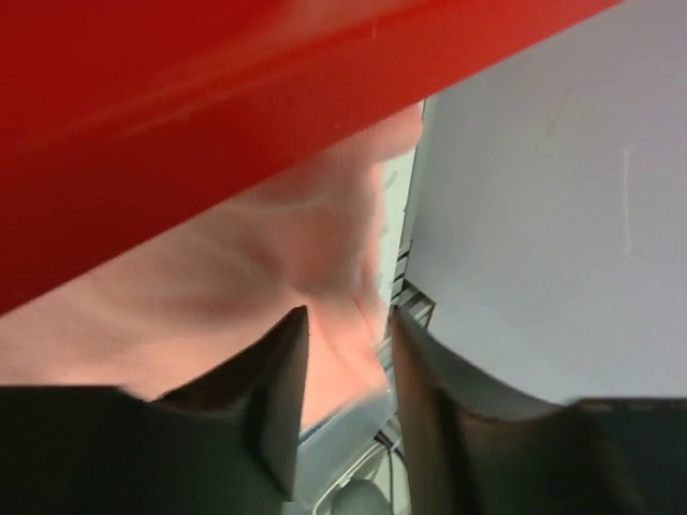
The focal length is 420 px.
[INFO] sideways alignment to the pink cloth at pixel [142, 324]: Left by 7.1 cm.
